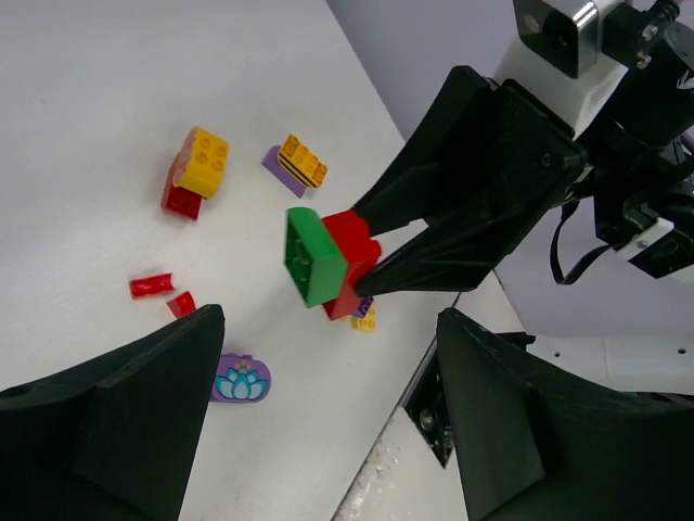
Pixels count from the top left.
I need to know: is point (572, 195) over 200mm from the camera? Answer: Yes.
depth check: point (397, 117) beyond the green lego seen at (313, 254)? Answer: Yes.
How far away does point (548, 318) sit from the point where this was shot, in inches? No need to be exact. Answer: Approx. 33in.
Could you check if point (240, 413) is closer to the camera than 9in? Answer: No.
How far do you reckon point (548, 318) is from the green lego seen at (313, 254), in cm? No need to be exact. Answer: Approx. 78cm.
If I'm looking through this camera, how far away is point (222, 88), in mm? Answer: Approx. 479mm.
